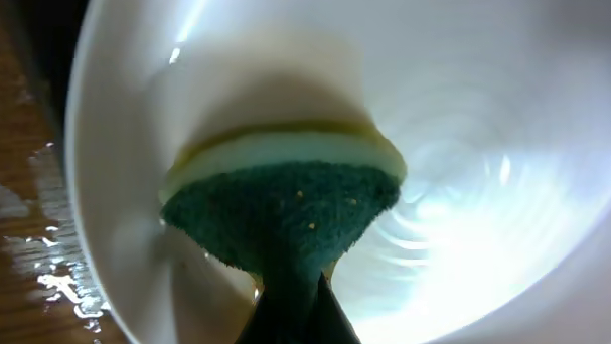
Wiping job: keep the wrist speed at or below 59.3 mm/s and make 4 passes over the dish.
How far from the camera would you say pixel (359, 275) is? (in centimetres) Reply in plain English.
Answer:
It's 11.1 centimetres away.
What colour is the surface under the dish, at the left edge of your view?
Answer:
The surface at the left edge is brown.
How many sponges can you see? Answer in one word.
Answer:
One
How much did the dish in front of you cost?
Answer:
I can't tell from the photo.
closer to camera: pixel (343, 194) or pixel (596, 230)? Reply in plain English.
Answer:
Pixel (343, 194) is the nearer one.
Range to pixel (554, 228)? (in centimetres) Reply in plain English.
Answer:
Roughly 12.2 centimetres.
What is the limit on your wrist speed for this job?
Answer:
59.3 mm/s
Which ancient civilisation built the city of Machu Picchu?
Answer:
Machu Picchu was built by the Inca civilisation.
What depth does the camera see the sponge at (280, 195) at? (in centimetres) Reply in plain English.
Answer:
I'd estimate 7.6 centimetres.
